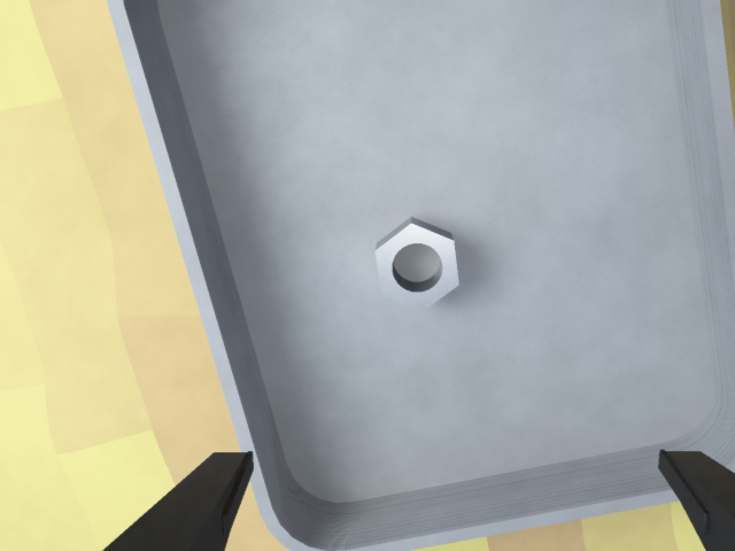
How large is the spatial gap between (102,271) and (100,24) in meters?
0.12

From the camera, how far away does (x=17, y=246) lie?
389 millimetres

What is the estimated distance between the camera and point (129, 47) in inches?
12.38

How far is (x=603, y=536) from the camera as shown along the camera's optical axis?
41.1cm

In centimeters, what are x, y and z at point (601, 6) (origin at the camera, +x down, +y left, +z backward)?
(-12.7, -11.0, -34.0)

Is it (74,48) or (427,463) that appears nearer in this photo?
(74,48)

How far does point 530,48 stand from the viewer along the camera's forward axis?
1.138 feet

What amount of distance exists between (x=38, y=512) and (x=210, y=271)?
0.642 feet

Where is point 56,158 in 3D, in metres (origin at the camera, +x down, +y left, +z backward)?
(-0.059, 0.157, -0.376)

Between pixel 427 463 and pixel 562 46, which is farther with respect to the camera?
pixel 427 463

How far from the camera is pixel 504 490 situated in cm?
38.5

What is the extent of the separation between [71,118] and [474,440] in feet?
0.88

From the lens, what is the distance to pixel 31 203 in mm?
383

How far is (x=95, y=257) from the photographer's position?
38.8 cm

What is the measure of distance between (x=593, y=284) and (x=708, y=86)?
0.364 ft

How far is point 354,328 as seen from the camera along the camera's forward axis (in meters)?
0.39
